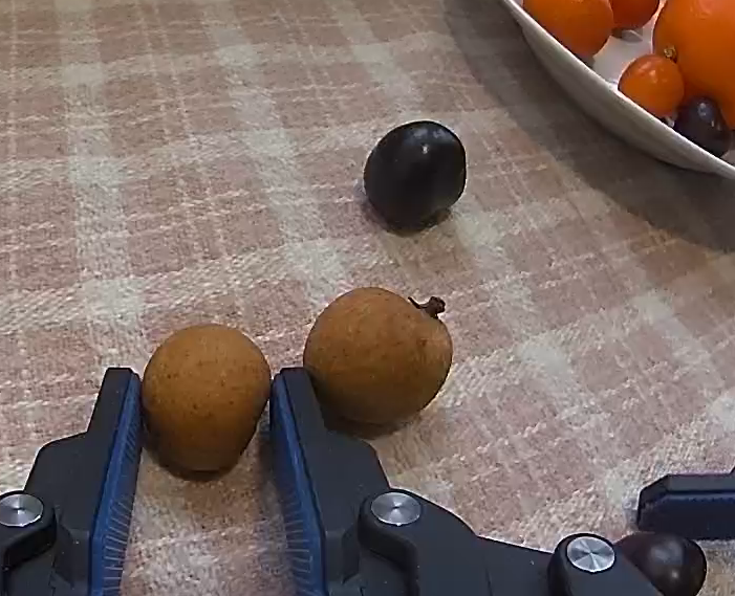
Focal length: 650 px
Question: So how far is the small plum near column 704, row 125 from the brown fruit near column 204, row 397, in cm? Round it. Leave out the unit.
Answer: 20

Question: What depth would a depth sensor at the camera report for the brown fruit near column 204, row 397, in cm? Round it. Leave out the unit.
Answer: 11

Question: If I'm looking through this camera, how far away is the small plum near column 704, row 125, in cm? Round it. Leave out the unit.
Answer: 21

